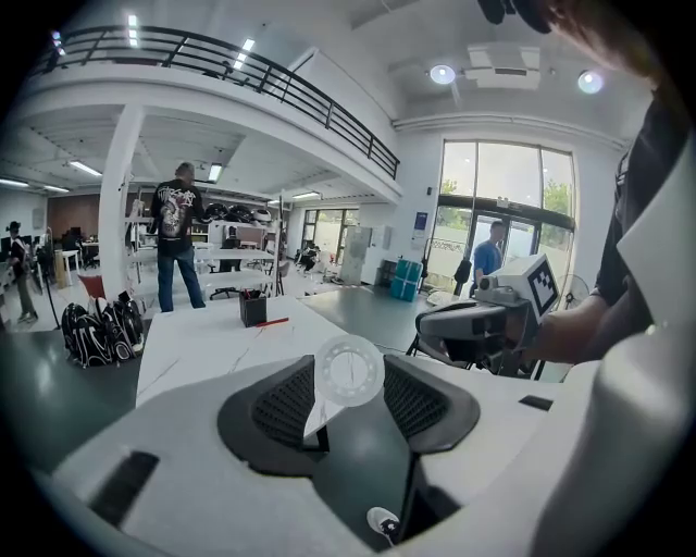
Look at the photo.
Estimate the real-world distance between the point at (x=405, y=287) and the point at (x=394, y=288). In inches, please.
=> 9.9 in
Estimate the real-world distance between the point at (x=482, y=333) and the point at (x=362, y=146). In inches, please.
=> 166.0 in
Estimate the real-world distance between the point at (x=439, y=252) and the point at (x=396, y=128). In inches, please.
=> 153.7 in
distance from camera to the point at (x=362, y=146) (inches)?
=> 122.4 in
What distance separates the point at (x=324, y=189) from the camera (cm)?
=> 483.9 cm
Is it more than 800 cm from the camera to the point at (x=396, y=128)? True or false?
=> False
